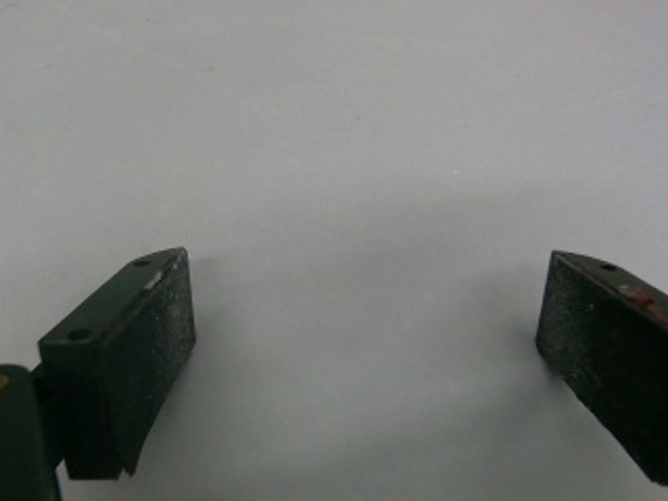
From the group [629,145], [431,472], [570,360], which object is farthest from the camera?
[629,145]

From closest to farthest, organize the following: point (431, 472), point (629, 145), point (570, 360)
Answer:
point (570, 360)
point (431, 472)
point (629, 145)

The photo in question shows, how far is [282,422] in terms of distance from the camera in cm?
12.3

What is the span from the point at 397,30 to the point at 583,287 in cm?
11.1

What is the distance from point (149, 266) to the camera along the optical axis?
0.288 feet

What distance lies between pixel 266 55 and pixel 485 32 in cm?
7.6

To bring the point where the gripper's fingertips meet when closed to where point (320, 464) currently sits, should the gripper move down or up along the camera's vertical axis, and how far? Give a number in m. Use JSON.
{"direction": "down", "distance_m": 0.049}

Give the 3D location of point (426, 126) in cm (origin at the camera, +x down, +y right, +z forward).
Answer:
(-4.2, 3.1, 15.4)

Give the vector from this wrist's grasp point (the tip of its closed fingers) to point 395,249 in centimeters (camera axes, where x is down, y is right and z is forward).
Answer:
(-0.8, 1.2, 2.7)

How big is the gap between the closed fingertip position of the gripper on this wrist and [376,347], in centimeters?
2.7

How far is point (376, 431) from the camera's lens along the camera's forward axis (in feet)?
0.41

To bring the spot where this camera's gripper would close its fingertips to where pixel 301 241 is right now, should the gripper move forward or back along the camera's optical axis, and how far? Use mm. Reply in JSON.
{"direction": "forward", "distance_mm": 27}

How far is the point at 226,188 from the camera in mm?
144

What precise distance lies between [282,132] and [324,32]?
3.9 cm

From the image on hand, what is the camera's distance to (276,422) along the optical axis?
12.3 centimetres

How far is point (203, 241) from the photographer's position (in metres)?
0.14

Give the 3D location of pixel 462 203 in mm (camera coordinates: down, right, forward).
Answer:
(-15, 41, 147)

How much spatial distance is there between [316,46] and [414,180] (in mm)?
58

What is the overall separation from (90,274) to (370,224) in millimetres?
86

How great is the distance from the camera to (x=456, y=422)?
12.5 cm

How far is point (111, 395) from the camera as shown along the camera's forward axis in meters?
0.07

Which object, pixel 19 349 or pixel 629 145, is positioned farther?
pixel 629 145

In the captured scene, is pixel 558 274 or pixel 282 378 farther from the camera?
pixel 282 378

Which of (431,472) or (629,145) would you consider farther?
(629,145)

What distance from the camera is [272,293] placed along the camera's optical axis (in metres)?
0.14

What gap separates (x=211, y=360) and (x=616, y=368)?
9.7cm

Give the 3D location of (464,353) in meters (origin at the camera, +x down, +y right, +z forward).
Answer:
(0.030, 0.037, 0.132)
